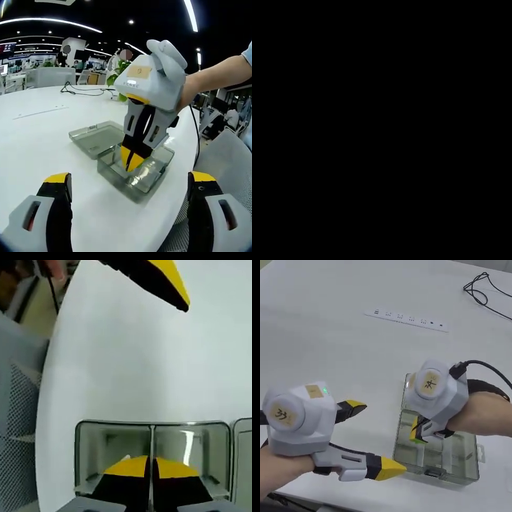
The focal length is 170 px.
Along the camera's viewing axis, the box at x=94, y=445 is 6.6 inches out.
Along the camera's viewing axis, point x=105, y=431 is 6.6 inches out.
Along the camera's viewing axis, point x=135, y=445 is 6.3 inches out.
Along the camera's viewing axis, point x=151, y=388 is 6.8 inches out.
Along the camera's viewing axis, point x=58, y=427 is 7.1 inches out.
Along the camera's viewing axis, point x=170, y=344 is 7.2 inches out.
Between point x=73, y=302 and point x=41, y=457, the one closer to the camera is point x=41, y=457.
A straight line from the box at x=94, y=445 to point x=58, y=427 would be 1.8 inches long.
